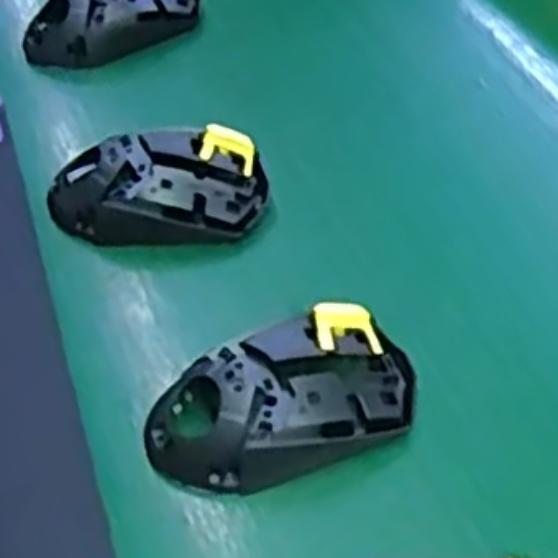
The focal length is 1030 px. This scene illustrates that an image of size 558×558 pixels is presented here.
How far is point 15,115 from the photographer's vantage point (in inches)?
24.25

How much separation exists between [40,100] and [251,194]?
17.3cm

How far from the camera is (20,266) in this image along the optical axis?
0.537m

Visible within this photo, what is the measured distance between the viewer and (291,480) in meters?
0.442

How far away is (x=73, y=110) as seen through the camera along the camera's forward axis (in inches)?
23.89

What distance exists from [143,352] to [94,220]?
0.086 m

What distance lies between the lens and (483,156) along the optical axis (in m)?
0.660

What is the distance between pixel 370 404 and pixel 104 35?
32.0 cm

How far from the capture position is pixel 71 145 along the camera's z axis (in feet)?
1.878

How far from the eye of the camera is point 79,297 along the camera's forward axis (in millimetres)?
522

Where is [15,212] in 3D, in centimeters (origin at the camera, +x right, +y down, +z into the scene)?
(-14.3, -3.6, 55.3)

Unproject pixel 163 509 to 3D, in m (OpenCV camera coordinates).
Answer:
(-0.049, 0.096, 0.438)

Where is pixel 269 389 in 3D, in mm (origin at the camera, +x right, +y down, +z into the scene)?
(-4, 46, 440)

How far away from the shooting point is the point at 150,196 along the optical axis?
1.716ft

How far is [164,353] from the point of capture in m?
0.487

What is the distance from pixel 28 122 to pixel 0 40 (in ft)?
0.352

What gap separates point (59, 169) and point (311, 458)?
227mm
